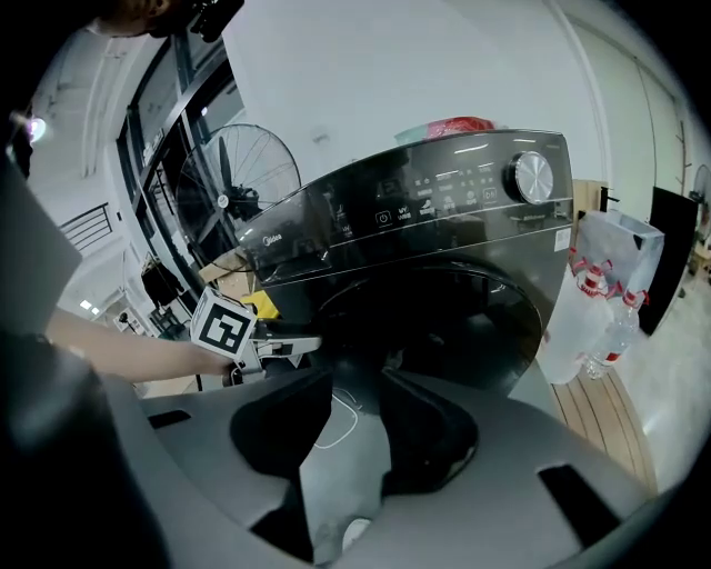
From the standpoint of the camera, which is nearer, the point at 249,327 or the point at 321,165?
the point at 249,327

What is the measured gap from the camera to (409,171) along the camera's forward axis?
0.16 m

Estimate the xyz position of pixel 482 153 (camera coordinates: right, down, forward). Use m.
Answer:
(0.141, -0.148, 0.131)

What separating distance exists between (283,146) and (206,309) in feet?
2.56

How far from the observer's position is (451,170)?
150mm

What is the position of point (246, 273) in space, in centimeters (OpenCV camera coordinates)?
(-80.5, -9.3, 109.6)

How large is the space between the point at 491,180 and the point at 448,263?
0.12 metres

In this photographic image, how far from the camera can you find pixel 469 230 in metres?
0.18

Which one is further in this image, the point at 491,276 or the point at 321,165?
the point at 321,165

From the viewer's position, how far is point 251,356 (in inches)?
8.32

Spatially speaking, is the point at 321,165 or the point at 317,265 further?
the point at 321,165

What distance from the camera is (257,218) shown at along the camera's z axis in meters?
0.24

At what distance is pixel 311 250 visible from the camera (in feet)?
0.81

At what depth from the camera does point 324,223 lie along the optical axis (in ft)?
0.71

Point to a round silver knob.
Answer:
(534, 176)

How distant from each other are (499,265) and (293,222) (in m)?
0.30

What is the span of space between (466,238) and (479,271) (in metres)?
0.05

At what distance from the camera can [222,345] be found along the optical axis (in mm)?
181
